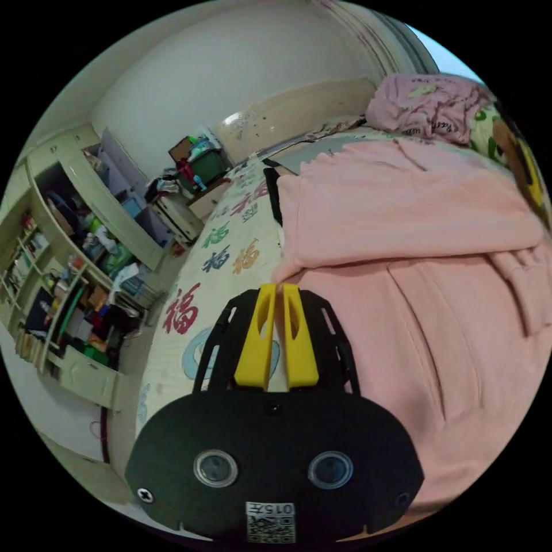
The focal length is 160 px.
Distance of the spot at <162, 294> from the lens, in cm?

Somewhere near 170.5 centimetres.

Between the spot at <183, 186> and the spot at <363, 330>, which is further from where the shot was taken?

The spot at <183, 186>, it's more distant.

Compared with the spot at <160, 160>, is the spot at <241, 282> farther from the camera?

No.

Along the viewing direction, how far away is the spot at <249, 252>, in cm?

Depth: 33.9 centimetres.

Give me the depth of the spot at <400, 378>. (Unit: cm)

Depth: 10.1 centimetres.

Distance of the spot at <249, 252> relative to the spot at <162, 294>, in cm?

They're about 194.5 centimetres apart.

